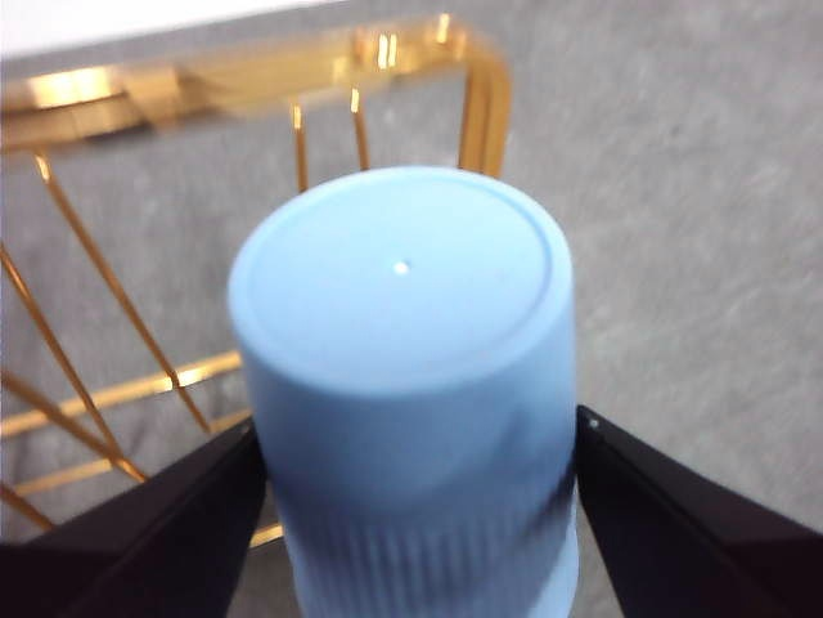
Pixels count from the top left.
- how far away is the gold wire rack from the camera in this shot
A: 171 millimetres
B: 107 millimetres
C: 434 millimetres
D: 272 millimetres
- B
